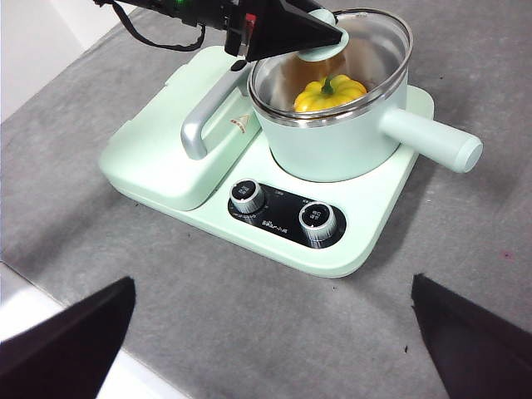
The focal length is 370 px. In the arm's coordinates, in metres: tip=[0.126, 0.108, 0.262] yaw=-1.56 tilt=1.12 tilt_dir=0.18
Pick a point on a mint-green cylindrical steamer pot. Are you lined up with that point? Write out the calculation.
Mint-green cylindrical steamer pot: pixel (333, 145)
Where the gripper would land if lowered vertically: below the picture
Gap right in the picture ≈ 0.014 m
Gap up in the picture ≈ 0.205 m
Picture right, in the arm's axes = (cos(yaw), sin(yaw)) = (cos(-1.56), sin(-1.56)) = (0.011, -1.000)
Picture up, in the arm's axes = (-sin(yaw), cos(yaw)) = (1.000, 0.011)
Move = gap right × picture right + gap up × picture up = 0.014 × (0.011, -1.000) + 0.205 × (1.000, 0.011) = (0.205, -0.012) m
Goal = tip + move = (0.126, 0.108) + (0.205, -0.012) = (0.331, 0.096) m
Length of the move = √(0.205² + (-0.012)²) = 0.205 m
Lined up (within 0.02 m)? 0.205 ≥ 0.02, so no
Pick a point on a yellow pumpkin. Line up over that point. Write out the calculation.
Yellow pumpkin: pixel (326, 93)
Where the gripper would land if lowered vertically: below the picture
Gap right in the picture ≈ 0.015 m
Gap up in the picture ≈ 0.285 m
Picture right, in the arm's axes = (cos(yaw), sin(yaw)) = (cos(-1.56), sin(-1.56)) = (0.011, -1.000)
Picture up, in the arm's axes = (-sin(yaw), cos(yaw)) = (1.000, 0.011)
Move = gap right × picture right + gap up × picture up = 0.015 × (0.011, -1.000) + 0.285 × (1.000, 0.011) = (0.285, -0.012) m
Goal = tip + move = (0.126, 0.108) + (0.285, -0.012) = (0.411, 0.096) m
Length of the move = √(0.285² + (-0.012)²) = 0.285 m
Lined up to begin with (within 0.02 m)? 0.285 ≥ 0.02, so no
